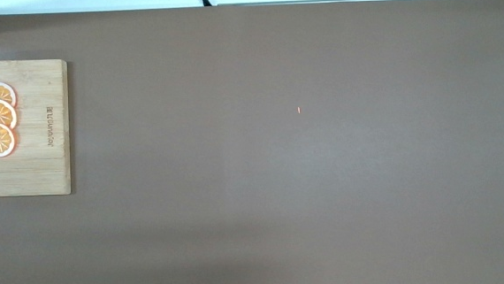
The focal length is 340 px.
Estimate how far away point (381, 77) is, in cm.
60.7
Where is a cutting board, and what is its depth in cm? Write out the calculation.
Location: (34, 145)
Opposite edges: (34, 60), (34, 195)
Apparent span = 195 - 60 = 135 px
True span ≈ 23.5 cm
Distance = focal length × true span / apparent span = 340 × 23.5 / 135 = 59.2 cm
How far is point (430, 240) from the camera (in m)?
0.61
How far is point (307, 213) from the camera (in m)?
0.61
